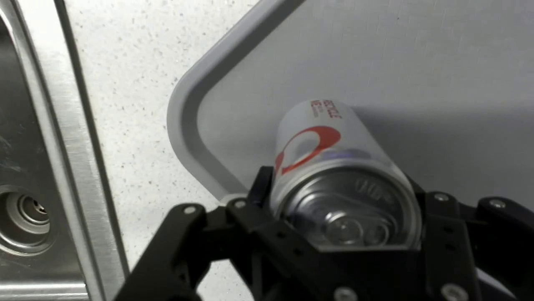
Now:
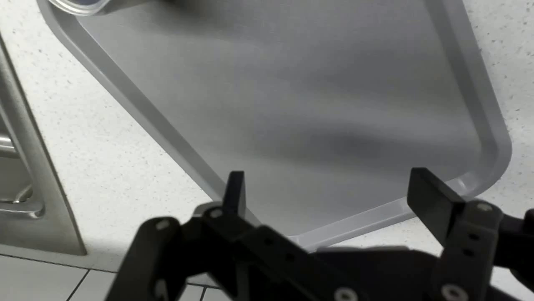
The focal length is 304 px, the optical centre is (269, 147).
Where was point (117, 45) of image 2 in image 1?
[246, 164]
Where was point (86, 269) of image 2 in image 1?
out of view
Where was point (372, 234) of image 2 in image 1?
out of view
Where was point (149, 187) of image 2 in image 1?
out of view
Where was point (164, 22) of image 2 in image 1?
hidden
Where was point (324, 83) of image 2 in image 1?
[483, 171]
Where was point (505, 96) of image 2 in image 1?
out of view
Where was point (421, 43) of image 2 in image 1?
out of view
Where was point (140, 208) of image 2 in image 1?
out of view
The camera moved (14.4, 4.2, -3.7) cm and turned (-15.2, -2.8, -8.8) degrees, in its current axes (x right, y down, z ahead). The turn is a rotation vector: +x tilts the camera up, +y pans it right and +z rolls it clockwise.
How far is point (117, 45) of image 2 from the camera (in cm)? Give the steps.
Match in image 1: (246, 164)
Lens distortion: small
Without the rotation = (246, 164) rotated by (15.2, 2.8, 8.8) degrees = (265, 80)
Disparity in x = 265 − 117 = 148 px
Pixels from centre = 265 − 269 = -4 px
Depth = (focal length × move right − pixels from centre × move ahead) / disparity = (304 × 14.4 − (-4) × (-3.7)) / 148 = (4377.6 − 14.8) / 148 = 4362.8 / 148 = 29.5 cm
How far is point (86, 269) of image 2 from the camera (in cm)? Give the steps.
Match in image 1: out of view, so can't triangulate
Depth ≈ 52.1 cm
